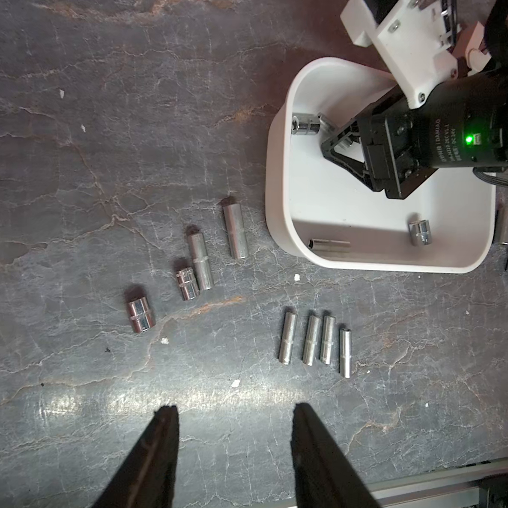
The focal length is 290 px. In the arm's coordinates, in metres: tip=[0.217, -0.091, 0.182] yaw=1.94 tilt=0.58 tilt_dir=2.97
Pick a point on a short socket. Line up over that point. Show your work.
Short socket: at (141, 315)
Going straight down, the gripper lands at: (172, 320)
Error right in the image ≈ -0.026 m
Error up in the image ≈ 0.009 m
Image right, in the arm's axes = (cos(yaw), sin(yaw)) = (cos(1.94), sin(1.94)) = (-0.361, 0.933)
Image up, in the arm's axes = (-sin(yaw), cos(yaw)) = (-0.933, -0.361)
Move = error right × image right + error up × image up = -0.026 × (-0.361, 0.933) + 0.009 × (-0.933, -0.361) = (0.001, -0.028) m
Goal = tip + move = (0.217, -0.091) + (0.001, -0.028) = (0.218, -0.119) m
Distance to move = √(0.001² + (-0.028)²) = 0.028 m
Lined up to begin with (within 0.02 m)? 0.028 ≥ 0.02, so no
